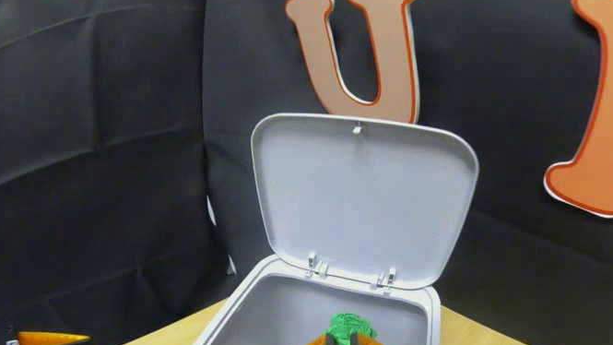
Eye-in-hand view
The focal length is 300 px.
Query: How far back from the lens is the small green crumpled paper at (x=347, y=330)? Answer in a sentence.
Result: From the viewpoint of this photo, the small green crumpled paper at (x=347, y=330) is 12.9 cm away.
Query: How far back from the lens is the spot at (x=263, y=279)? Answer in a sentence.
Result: From the viewpoint of this photo, the spot at (x=263, y=279) is 30.9 cm away.
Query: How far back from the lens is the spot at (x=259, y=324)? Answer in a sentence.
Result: From the viewpoint of this photo, the spot at (x=259, y=324) is 29.8 cm away.
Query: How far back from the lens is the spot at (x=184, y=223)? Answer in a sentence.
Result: From the viewpoint of this photo, the spot at (x=184, y=223) is 83.6 cm away.
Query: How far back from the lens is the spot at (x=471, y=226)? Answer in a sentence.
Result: From the viewpoint of this photo, the spot at (x=471, y=226) is 38.1 cm away.
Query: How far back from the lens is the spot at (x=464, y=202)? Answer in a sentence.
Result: From the viewpoint of this photo, the spot at (x=464, y=202) is 24.0 cm away.
